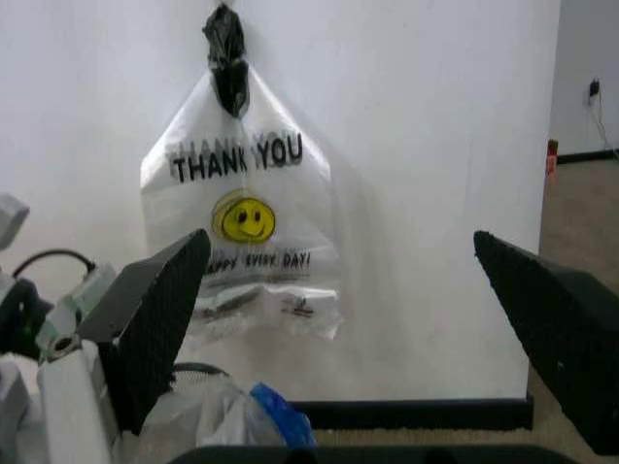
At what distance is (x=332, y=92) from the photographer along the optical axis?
0.525m

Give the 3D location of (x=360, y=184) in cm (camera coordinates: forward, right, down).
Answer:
(55.2, 8.8, -6.2)

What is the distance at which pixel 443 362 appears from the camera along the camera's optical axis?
60.8 cm

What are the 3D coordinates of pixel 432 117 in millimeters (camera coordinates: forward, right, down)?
(517, 202, -140)

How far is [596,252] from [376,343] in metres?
1.128

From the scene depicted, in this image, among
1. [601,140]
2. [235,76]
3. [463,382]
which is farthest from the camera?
[601,140]

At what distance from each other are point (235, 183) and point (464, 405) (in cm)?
54.4

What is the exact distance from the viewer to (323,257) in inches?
20.57

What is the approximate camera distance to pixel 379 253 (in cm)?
57.5

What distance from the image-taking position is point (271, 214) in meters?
0.541

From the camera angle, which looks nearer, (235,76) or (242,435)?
(242,435)

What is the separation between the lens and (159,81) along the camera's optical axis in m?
0.552

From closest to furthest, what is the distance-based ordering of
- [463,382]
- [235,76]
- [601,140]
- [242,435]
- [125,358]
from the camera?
[125,358]
[242,435]
[235,76]
[463,382]
[601,140]

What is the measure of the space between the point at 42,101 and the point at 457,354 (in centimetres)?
86.3

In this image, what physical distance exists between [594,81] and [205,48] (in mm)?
2636

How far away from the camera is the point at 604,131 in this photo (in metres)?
2.097

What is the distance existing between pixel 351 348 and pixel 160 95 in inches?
19.65

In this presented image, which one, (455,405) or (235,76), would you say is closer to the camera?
(235,76)

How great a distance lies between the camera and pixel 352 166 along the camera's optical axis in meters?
0.547

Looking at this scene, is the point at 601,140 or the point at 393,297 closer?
the point at 393,297

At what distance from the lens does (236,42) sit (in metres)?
0.495

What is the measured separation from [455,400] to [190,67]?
0.682 m

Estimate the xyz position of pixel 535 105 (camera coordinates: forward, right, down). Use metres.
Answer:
(0.497, 0.357, -0.150)
